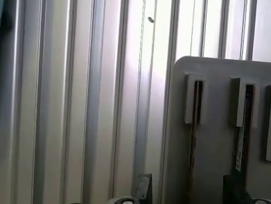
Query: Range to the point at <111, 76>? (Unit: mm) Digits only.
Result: 220
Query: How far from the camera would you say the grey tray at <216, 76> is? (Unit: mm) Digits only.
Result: 204
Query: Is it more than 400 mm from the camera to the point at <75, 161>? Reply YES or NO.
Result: NO
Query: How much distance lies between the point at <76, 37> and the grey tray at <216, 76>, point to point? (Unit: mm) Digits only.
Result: 113
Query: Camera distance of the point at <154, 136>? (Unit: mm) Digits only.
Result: 219
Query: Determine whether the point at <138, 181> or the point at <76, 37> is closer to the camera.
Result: point at <138, 181>
